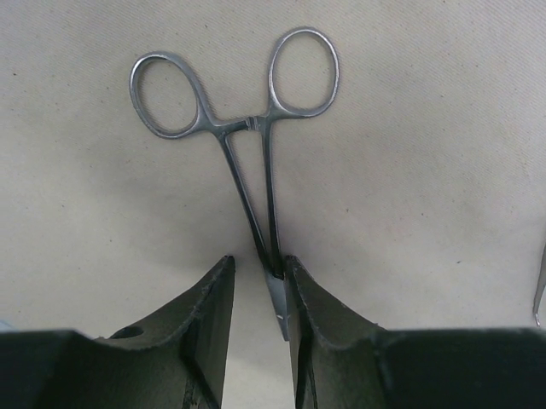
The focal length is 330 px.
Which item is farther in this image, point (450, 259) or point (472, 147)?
point (450, 259)

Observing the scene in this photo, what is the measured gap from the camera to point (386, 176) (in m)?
0.129

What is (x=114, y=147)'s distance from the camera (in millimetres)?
122

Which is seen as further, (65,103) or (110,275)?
(110,275)

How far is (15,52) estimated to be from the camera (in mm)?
107

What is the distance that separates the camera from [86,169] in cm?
12.6

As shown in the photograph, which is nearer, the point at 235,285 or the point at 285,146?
the point at 285,146

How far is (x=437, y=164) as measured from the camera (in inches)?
5.01

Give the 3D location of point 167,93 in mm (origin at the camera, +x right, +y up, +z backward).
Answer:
(-38, 39, -113)

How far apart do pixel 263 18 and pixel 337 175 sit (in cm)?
6.0

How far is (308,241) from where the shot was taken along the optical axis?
14.3cm

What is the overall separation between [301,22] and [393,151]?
56 mm

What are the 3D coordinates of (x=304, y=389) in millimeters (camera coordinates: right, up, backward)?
(6, -40, -72)

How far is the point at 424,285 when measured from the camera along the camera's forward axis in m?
0.156

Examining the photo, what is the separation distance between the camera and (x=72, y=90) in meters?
0.113

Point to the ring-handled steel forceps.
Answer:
[255,171]

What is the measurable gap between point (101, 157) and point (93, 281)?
0.208 ft

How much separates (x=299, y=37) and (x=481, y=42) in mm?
60
